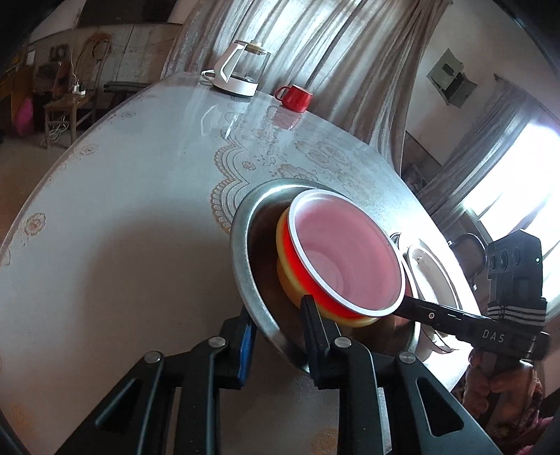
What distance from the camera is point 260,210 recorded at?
0.153m

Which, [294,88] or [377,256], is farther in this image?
[294,88]

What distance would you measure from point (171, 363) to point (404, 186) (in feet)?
3.006

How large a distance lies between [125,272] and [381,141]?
7.304ft

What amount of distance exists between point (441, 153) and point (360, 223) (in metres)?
3.211

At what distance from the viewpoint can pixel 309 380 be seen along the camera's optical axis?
0.455 ft

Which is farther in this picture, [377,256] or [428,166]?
[428,166]

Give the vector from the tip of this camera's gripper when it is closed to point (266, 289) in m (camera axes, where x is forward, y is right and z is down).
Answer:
(0.012, -0.008, -0.005)

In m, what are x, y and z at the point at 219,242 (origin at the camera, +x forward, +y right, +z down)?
(0.182, -0.050, -0.002)

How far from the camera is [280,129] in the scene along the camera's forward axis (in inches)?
17.81

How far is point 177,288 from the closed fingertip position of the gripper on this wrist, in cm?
7.2

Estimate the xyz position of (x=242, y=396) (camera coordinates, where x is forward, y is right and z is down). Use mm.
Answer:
(113, -23, 98)

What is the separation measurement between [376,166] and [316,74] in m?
1.381

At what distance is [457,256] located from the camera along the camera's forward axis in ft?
5.566

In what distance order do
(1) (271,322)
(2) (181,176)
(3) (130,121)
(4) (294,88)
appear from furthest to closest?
(4) (294,88) → (3) (130,121) → (2) (181,176) → (1) (271,322)

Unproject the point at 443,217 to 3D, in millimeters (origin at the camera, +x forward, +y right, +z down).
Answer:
(2013, 1982, -323)

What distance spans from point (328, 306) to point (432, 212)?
9.044ft

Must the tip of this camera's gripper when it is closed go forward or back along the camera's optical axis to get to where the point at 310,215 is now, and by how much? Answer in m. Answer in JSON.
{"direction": "forward", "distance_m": 0.048}

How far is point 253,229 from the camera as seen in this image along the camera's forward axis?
0.148m

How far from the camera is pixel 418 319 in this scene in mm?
136

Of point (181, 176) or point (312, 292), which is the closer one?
point (312, 292)

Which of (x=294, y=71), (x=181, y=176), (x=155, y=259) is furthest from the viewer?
(x=294, y=71)

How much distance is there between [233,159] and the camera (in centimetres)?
27.6

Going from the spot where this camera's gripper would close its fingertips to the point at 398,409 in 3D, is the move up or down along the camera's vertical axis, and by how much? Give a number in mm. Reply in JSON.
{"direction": "down", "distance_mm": 21}

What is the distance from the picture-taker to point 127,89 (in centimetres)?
102.0

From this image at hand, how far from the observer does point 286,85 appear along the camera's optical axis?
147.7 centimetres

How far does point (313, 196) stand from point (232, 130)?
0.257m
